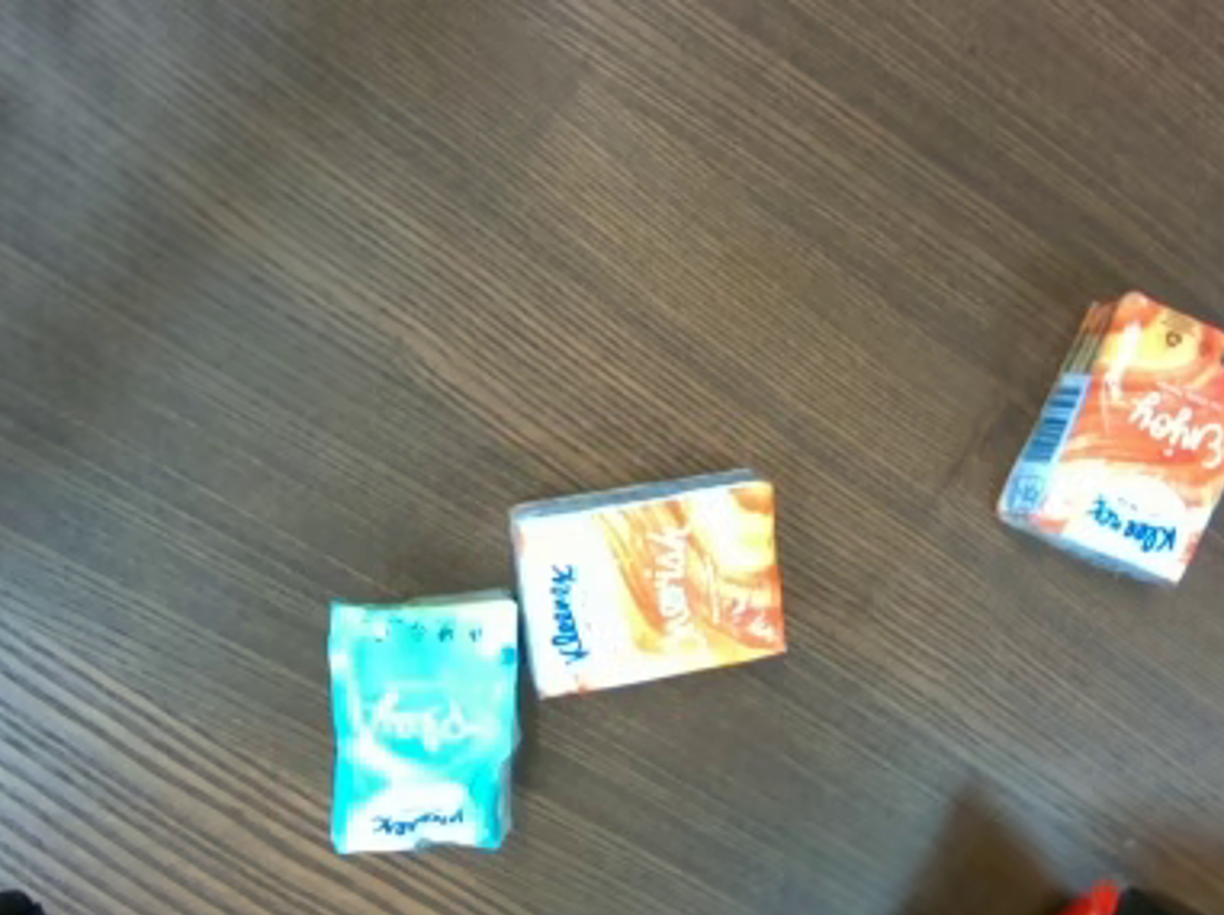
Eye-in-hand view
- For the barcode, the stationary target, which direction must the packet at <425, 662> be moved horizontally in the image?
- right
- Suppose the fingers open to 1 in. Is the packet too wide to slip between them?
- yes
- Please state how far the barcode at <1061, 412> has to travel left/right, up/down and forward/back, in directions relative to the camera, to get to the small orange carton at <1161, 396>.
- right: 0.9 in, then up: 0.1 in, then back: 0.5 in
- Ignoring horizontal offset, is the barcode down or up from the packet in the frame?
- up
